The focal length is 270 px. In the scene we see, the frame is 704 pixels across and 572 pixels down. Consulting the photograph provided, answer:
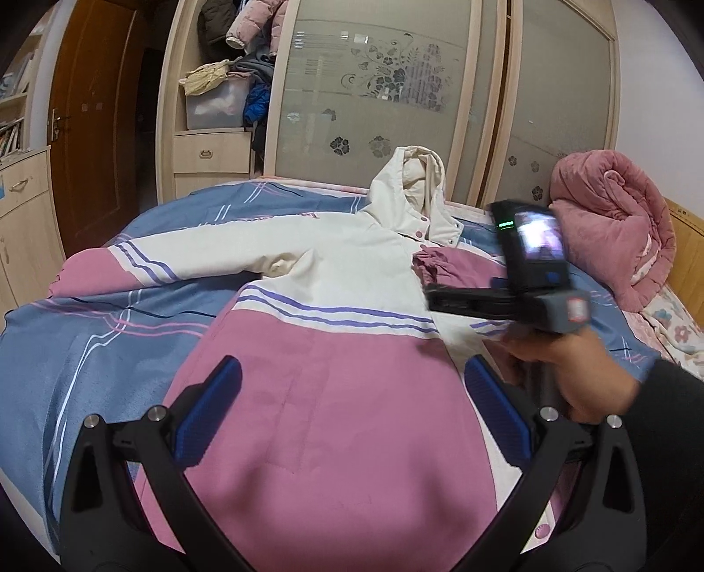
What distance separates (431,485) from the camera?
14.1cm

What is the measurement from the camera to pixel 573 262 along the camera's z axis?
715mm

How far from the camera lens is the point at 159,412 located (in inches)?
2.46

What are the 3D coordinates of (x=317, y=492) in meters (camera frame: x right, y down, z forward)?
(-0.021, 0.133, 0.130)

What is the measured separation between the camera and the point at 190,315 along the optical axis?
26.3 cm

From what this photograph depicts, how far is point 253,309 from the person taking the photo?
270 millimetres

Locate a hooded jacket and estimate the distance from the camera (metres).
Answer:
[335,273], 0.365 metres

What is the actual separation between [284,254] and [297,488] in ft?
0.887

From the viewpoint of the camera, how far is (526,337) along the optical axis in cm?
16.7

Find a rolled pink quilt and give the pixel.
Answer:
[616,220]

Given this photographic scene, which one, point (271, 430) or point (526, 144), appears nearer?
point (271, 430)

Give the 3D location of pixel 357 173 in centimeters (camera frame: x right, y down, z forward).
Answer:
(2.6, -44.1, 108.0)

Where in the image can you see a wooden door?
[93,123]

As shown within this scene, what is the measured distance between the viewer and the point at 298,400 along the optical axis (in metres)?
0.193

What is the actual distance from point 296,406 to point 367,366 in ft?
0.263

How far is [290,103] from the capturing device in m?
0.915

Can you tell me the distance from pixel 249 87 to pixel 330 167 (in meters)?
0.546

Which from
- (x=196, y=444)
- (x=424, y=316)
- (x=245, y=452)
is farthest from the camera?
(x=424, y=316)

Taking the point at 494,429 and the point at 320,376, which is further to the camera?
the point at 320,376

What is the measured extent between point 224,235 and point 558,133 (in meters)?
1.478

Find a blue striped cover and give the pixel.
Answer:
(88, 352)
